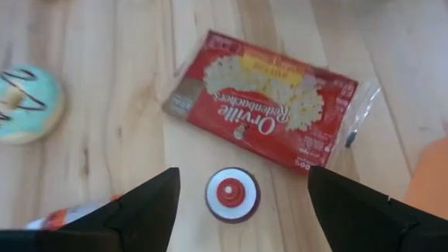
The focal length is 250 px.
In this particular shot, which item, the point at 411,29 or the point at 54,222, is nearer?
the point at 54,222

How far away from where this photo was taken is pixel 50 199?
9.57 inches

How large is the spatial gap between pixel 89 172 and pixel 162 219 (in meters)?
0.202

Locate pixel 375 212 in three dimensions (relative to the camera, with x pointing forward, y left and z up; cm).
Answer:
(6.6, -4.1, -2.3)

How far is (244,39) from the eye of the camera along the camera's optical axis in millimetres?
282

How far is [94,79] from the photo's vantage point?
0.282m

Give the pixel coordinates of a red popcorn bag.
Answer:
(266, 100)

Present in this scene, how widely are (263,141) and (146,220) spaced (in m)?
0.167

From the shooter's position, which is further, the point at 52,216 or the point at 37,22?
the point at 37,22

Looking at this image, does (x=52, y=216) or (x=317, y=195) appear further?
(x=52, y=216)

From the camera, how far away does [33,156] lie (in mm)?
259

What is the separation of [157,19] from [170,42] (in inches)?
1.50

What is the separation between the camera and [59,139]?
0.263 m

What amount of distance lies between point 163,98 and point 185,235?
0.451ft

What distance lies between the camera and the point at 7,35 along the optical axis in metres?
0.314

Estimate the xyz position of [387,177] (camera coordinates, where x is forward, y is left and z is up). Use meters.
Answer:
(0.223, -0.147, -0.046)

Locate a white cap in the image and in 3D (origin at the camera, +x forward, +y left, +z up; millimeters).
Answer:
(233, 195), at (135, -5, -38)

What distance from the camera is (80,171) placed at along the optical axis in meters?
0.250

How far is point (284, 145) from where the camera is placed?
0.223 meters
